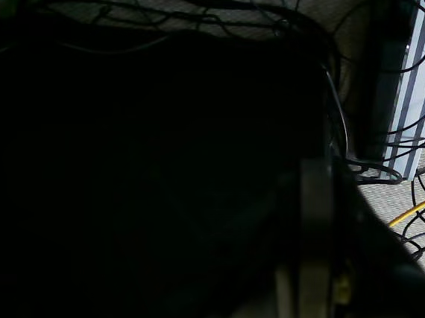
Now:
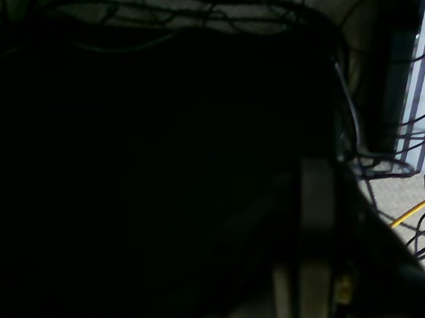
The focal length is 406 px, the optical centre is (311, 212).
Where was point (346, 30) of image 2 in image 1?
[338, 38]
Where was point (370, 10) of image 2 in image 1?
[362, 19]
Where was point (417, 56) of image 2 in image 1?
[407, 67]
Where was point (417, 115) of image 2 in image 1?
[405, 123]
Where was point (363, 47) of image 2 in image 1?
[354, 55]
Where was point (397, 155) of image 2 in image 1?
[385, 162]
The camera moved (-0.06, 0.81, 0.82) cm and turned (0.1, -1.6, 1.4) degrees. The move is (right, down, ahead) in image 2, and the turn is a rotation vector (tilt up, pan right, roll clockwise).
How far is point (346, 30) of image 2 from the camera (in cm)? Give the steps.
Same point in image 1: (338, 38)
Lens distortion: small
Corrected for the turn = (338, 38) rotated by (-0.1, 1.6, -1.4) degrees = (345, 38)
Disparity in y = 38 - 30 = 8 px, too small to triangulate
Depth ≈ 56.1 cm
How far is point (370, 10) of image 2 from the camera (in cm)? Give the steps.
Same point in image 1: (362, 19)
Lens distortion: small
Corrected for the turn = (362, 19) rotated by (-0.1, 1.6, -1.4) degrees = (369, 18)
Disparity in y = 18 - 10 = 8 px, too small to triangulate
Depth ≈ 54.4 cm
